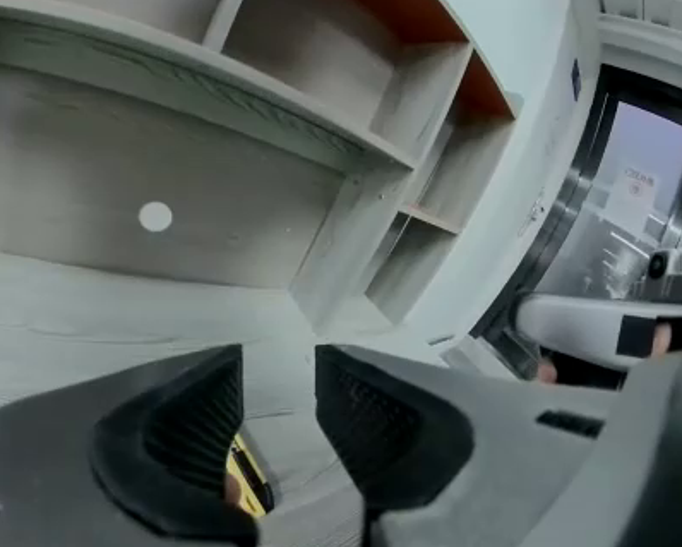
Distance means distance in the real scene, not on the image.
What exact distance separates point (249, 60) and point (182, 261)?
0.335 m

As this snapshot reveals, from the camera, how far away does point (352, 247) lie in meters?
0.444

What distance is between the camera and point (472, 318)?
195.1cm

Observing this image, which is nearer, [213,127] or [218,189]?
[213,127]

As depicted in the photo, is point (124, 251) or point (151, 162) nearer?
point (151, 162)

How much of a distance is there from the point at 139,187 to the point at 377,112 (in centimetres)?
41.5

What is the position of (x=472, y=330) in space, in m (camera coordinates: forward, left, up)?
(2.223, -1.124, -0.501)

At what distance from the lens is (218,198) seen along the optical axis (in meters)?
0.353

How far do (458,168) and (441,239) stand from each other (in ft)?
0.551

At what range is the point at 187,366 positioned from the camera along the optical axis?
0.072 metres

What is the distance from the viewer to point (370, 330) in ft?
1.963

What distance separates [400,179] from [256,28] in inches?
11.75

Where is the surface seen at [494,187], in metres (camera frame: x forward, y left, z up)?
(0.872, -0.566, 0.284)

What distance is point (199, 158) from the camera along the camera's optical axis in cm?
29.9

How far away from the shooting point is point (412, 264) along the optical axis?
65.2 centimetres

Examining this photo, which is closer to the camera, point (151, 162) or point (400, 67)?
point (151, 162)

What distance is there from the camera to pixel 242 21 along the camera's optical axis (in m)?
0.214
